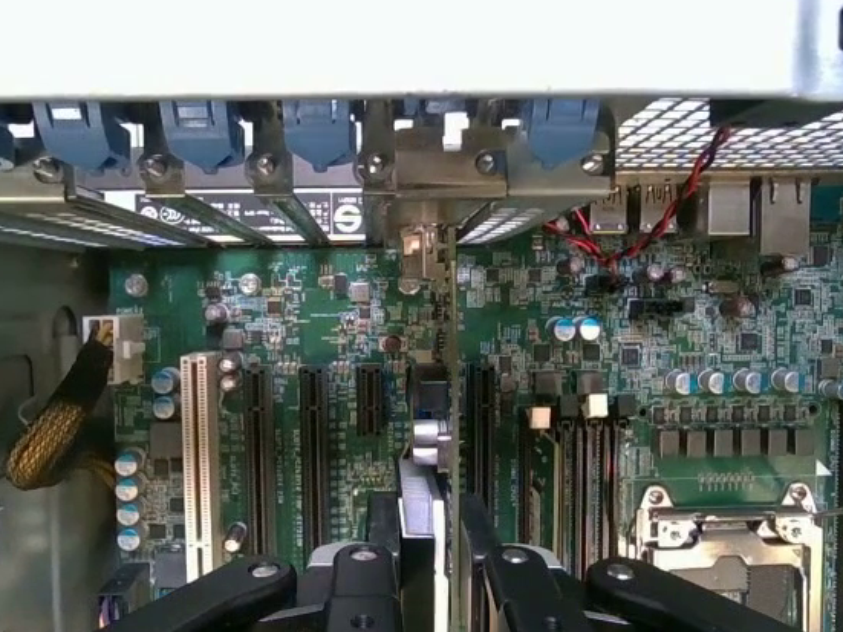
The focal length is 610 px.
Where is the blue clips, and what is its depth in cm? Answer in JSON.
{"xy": [198, 130], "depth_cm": 9.8}
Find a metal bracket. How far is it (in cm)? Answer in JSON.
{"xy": [406, 184], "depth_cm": 11.3}
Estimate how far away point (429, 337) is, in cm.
22.1
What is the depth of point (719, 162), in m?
0.179
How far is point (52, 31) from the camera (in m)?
0.071
